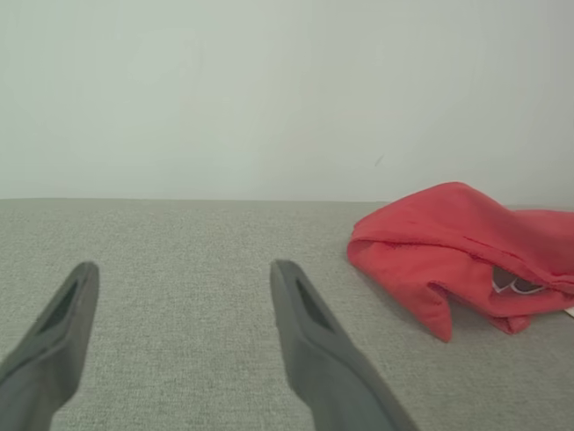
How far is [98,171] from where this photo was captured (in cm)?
61.3

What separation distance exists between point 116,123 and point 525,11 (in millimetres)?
569

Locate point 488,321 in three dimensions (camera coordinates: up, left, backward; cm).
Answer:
(-7.4, -13.5, -32.3)

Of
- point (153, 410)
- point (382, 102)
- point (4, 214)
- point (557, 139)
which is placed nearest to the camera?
point (153, 410)

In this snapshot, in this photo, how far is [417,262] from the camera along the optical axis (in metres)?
0.315

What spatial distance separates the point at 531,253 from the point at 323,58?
1.314 ft

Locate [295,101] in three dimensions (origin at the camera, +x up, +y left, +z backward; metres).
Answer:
(0.160, -0.009, -0.640)

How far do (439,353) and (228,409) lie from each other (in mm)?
140

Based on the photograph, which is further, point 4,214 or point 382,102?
point 382,102

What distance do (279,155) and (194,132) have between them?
0.131m

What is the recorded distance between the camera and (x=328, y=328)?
0.303 ft

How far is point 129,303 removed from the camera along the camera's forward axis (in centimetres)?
28.3

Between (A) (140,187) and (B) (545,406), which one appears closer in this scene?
(B) (545,406)

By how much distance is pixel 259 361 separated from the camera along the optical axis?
254 mm

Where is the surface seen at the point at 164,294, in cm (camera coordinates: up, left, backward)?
(-5.7, 8.7, -29.7)

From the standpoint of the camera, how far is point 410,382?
26.1cm

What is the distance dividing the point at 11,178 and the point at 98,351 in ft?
1.588

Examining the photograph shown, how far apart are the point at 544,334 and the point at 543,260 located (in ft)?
0.163

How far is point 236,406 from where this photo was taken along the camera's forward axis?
22.4 centimetres

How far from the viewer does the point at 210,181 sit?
2.155ft

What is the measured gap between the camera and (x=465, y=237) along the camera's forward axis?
325 millimetres

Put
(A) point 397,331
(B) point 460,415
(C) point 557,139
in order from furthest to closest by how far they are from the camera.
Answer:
(C) point 557,139, (A) point 397,331, (B) point 460,415

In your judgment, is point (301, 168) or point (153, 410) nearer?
point (153, 410)
